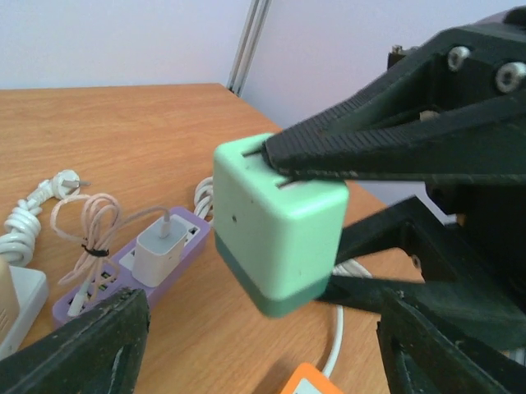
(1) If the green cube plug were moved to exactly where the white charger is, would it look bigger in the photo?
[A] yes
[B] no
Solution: [B]
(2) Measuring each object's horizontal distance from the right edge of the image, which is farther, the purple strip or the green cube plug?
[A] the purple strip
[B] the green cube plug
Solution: [A]
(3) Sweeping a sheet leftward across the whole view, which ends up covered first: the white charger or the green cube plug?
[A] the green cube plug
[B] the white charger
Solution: [A]
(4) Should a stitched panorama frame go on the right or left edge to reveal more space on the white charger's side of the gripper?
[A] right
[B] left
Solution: [B]
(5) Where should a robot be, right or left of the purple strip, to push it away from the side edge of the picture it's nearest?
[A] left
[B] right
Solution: [A]
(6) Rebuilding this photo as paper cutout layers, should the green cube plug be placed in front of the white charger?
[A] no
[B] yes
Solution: [B]
